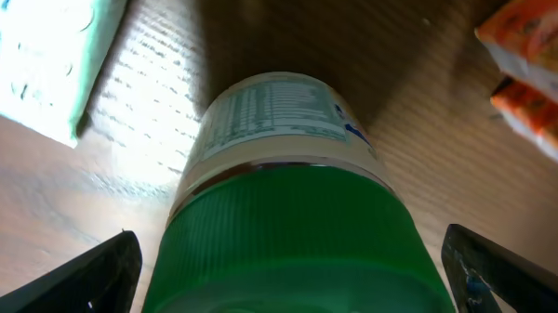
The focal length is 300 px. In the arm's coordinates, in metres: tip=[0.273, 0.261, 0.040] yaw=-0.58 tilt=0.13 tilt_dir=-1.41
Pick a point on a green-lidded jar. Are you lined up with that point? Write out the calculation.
Green-lidded jar: pixel (291, 239)
Where the gripper would land: (276, 163)
Offset right in the picture ≈ -0.002 m
Offset up in the picture ≈ 0.037 m (as if seen from straight overhead; perspective puts the point's pixel below the landing spot)
Picture right, in the arm's axes = (cos(yaw), sin(yaw)) = (cos(-0.58), sin(-0.58)) = (0.836, -0.548)
Picture up, in the arm's axes = (-sin(yaw), cos(yaw)) = (0.548, 0.836)
Move = offset right · picture right + offset up · picture up = -0.002 · (0.836, -0.548) + 0.037 · (0.548, 0.836) = (0.019, 0.032) m
Target = tip + move = (0.273, 0.261) + (0.019, 0.032) = (0.292, 0.293) m
Length of the move = √(0.019² + 0.032²) = 0.037 m
Lined up (within 0.02 m)? 0.037 ≥ 0.02, so no
